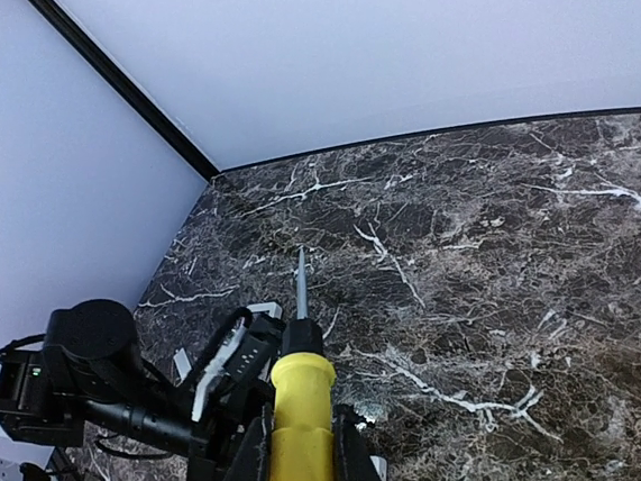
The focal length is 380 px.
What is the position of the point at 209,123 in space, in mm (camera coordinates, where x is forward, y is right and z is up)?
(774, -236, 252)

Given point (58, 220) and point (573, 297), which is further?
point (58, 220)

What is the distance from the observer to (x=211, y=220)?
75.0 centimetres

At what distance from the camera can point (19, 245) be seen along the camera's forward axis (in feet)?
1.863

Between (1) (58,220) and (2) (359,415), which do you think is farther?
(1) (58,220)

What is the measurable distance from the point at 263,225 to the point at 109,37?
51.6cm

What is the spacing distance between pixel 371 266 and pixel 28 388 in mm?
385

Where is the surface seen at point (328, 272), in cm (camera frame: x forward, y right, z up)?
(49.6, 1.0, -4.1)

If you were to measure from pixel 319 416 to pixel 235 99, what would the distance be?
2.262 ft

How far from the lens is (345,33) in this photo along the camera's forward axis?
0.487 metres

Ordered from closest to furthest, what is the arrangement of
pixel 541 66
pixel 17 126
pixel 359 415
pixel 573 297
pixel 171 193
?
pixel 573 297 < pixel 359 415 < pixel 541 66 < pixel 17 126 < pixel 171 193

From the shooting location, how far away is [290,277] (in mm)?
528

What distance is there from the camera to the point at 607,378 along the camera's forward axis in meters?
0.246

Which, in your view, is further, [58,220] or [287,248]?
[58,220]

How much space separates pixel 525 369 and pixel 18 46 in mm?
963

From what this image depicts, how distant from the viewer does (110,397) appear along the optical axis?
238mm

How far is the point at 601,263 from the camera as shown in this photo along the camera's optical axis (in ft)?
1.000

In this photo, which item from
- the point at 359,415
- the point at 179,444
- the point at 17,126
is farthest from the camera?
the point at 17,126

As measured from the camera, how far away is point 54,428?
0.224 metres

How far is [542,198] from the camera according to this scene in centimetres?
38.3

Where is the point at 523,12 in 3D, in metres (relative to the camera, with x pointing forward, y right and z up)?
(0.362, 0.247, 0.270)

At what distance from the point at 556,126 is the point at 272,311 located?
446 mm

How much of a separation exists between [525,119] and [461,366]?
34.6cm
